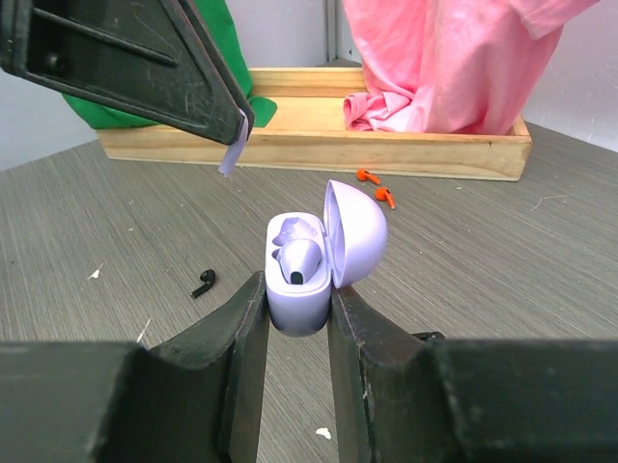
Depth to the open lilac charging case located at (x=298, y=290), please.
1: 7.2cm
2: 11.0cm
2
Depth to the point at (x=504, y=209), please.
1: 58.9cm
2: 83.5cm
3: 41.5cm
4: 118.4cm
3
Depth to the point at (x=167, y=305), please.
1: 13.1cm
2: 35.0cm
3: 21.4cm
4: 57.2cm
2
Depth to the point at (x=586, y=332), please.
1: 30.0cm
2: 57.9cm
1
Depth to the point at (x=507, y=290), please.
1: 50.0cm
2: 33.5cm
2
Depth to the point at (x=262, y=197), please.
1: 46.4cm
2: 87.8cm
3: 166.1cm
1
